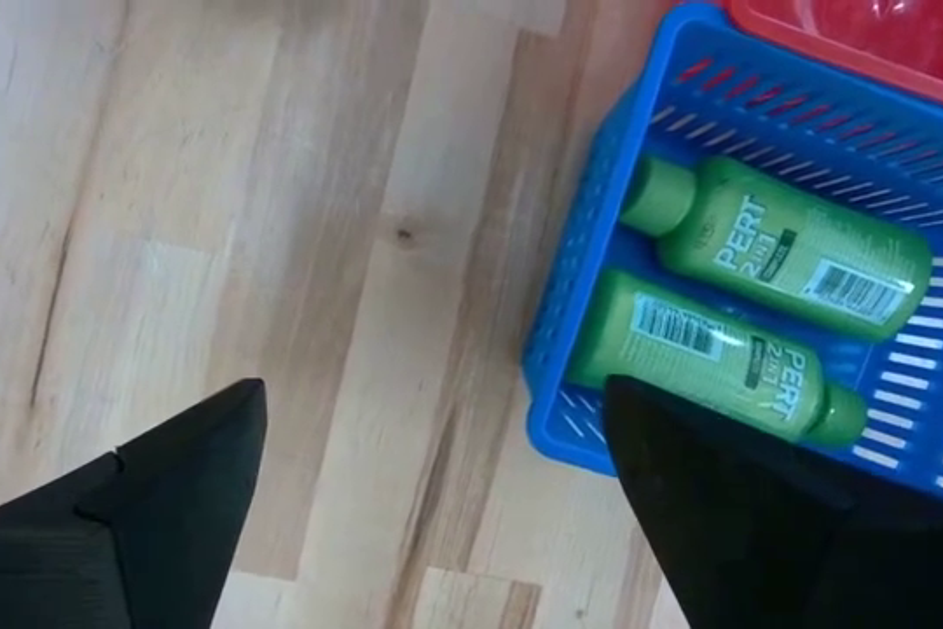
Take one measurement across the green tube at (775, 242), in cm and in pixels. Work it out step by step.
Physical size ≈ 3.4 cm
Edges: (756, 299), (795, 189)
Size in pixels = √((795 − 756)² + (299 − 189)²) = 117 px
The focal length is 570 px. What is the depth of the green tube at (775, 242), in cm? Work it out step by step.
Distance = focal length × physical size / size in pixels = 570 × 3.4 / 117 = 16.6 cm
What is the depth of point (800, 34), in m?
0.131
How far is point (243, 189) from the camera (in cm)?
17.9
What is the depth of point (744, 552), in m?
0.071
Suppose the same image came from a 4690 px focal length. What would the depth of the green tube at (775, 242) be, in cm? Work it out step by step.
Distance = focal length × physical size / size in pixels = 4690 × 3.4 / 117 = 136.3 cm
